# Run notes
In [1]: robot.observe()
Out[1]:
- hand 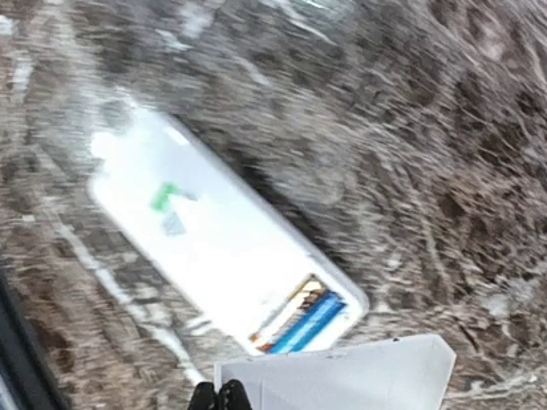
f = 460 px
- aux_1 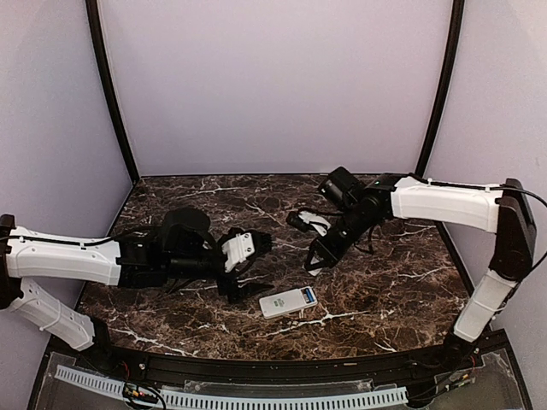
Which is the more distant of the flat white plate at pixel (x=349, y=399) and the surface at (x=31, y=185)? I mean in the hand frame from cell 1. the surface at (x=31, y=185)
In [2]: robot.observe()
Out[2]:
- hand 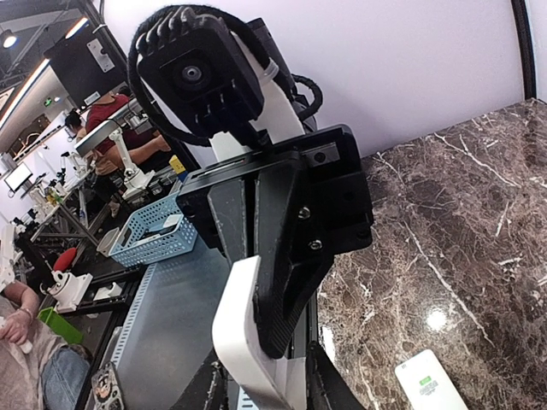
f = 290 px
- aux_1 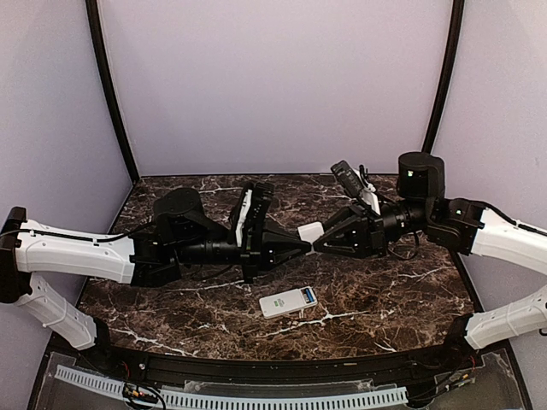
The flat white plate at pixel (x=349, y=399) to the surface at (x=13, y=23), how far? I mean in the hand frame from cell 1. 11.4 inches
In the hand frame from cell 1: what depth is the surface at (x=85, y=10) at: 9.0 inches
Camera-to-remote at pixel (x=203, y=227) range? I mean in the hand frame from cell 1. 7.8 inches
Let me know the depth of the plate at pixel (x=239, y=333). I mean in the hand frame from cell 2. 2.7 inches
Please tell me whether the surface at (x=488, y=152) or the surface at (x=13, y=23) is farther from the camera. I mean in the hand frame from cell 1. the surface at (x=13, y=23)
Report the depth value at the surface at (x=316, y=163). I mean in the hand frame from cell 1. 7.9 inches
